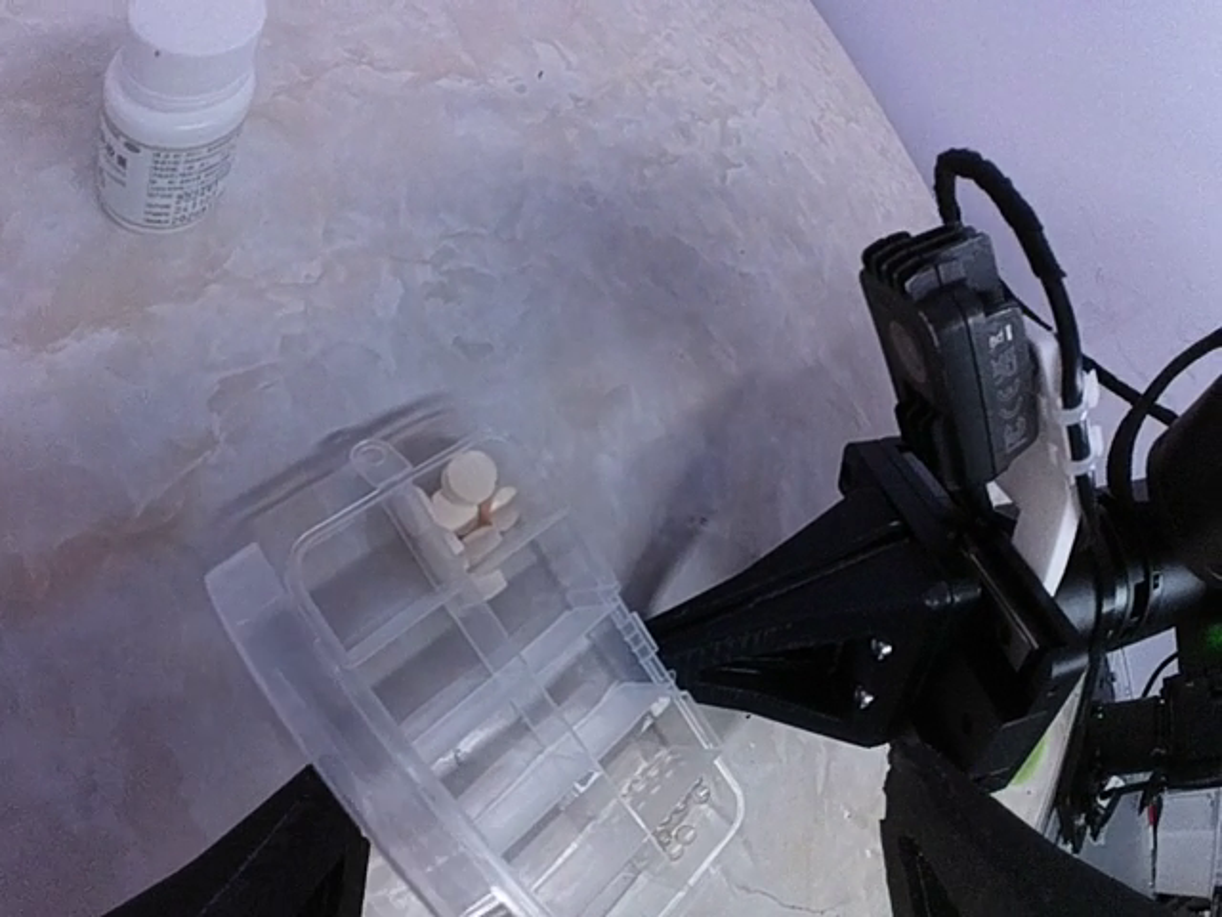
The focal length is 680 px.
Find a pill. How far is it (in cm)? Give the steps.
Position in the image: (468, 478)
Edge pixels: (442, 478), (497, 478)
Size in pixels = 497 − 442 = 55 px
True size ≈ 1.3 cm
Distance from the camera = focal length × true size ÷ size in pixels = 680 × 1.3 ÷ 55 = 16.1 cm
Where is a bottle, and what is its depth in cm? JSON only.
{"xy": [180, 77], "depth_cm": 9.1}
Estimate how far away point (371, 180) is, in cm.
17.3
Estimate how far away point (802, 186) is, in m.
0.338
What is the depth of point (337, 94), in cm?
17.2
